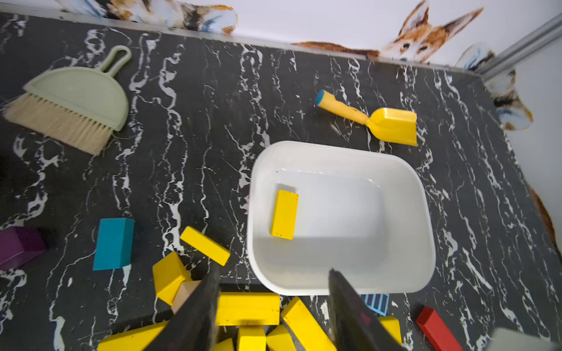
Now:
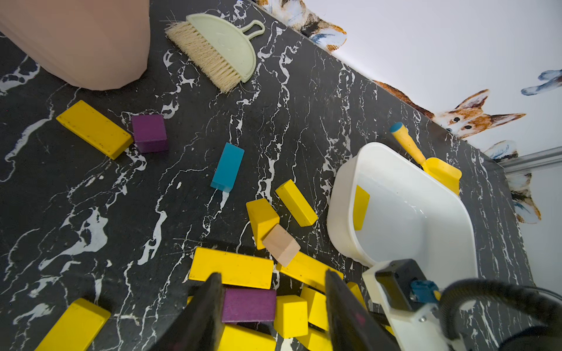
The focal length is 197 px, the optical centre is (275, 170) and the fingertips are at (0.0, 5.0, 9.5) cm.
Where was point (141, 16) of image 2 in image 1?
out of view
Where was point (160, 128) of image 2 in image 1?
[14, 243]
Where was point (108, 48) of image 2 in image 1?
out of view
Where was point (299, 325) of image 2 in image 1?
out of view
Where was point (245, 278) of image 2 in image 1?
out of view
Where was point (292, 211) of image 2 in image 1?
[206, 253]
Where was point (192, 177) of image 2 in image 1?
[83, 266]
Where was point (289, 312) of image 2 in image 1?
out of view
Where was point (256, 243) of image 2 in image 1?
[170, 306]
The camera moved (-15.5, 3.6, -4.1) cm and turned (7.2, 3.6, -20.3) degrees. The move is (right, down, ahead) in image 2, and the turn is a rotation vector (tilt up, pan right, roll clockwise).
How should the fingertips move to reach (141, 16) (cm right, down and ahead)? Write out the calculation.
In image 1: out of view, so can't triangulate
Depth ≈ 18.0 cm
Right of the camera ≈ -12.2 cm
Down from the camera ≈ -13.3 cm
Offset = (right, down, depth) − fingertips = (-12.2, -13.3, 18.0) − (0.0, 5.0, 9.5) = (-12.2, -18.3, 8.5) cm
Between the fingers? no
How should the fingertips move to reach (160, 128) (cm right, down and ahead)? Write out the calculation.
In image 1: (14, 243)
Lens distortion: small
Corrected for the turn = (14, 243) rotated by (-7.2, -3.6, 20.3) degrees = (-46, 168)
Disparity in x = -46 − 160 = -206 px
Pixels from centre = -46 − 275 = -321 px
Depth = (focal length × move right − pixels from centre × move ahead) ÷ disparity = (197 × (-15.5) − (-321) × (-4.1)) ÷ (-206) = (-3053.5 − 1316.1) ÷ (-206) = -4369.6 ÷ (-206) = 21.2 cm
Right of the camera ≈ -12.3 cm
Down from the camera ≈ -4.2 cm
Offset = (right, down, depth) − fingertips = (-12.3, -4.2, 21.2) − (0.0, 5.0, 9.5) = (-12.3, -9.2, 11.7) cm
Between the fingers? no
